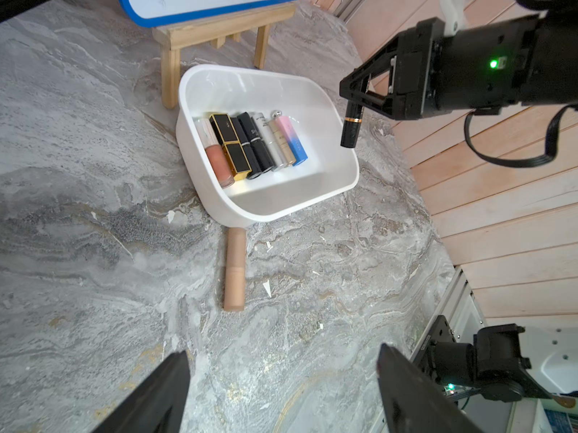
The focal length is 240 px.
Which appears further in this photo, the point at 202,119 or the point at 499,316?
the point at 499,316

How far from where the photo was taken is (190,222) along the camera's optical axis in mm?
251

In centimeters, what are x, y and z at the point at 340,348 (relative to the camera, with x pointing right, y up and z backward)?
(6.8, -16.5, -32.2)

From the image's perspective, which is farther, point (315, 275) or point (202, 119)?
point (315, 275)

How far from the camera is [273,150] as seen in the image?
1.058 ft

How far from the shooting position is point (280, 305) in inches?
11.29

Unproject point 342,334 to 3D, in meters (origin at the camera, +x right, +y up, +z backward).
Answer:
(0.072, -0.152, -0.332)

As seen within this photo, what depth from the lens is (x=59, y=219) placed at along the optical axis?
18.8 centimetres

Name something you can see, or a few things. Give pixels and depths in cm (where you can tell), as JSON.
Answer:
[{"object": "tan cylindrical tube", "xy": [235, 270], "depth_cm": 24.5}, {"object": "thin gold band", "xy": [353, 120]}]

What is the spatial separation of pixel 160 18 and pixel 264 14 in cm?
14.0

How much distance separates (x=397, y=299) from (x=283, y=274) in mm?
248

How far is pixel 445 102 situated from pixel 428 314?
1.361 feet

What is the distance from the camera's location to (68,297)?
6.98 inches

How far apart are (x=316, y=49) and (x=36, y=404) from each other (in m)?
0.629

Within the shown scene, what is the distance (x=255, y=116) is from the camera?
0.322 m

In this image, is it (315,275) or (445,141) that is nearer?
(315,275)

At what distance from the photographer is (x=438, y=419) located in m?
0.060

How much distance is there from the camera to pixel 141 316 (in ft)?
0.660
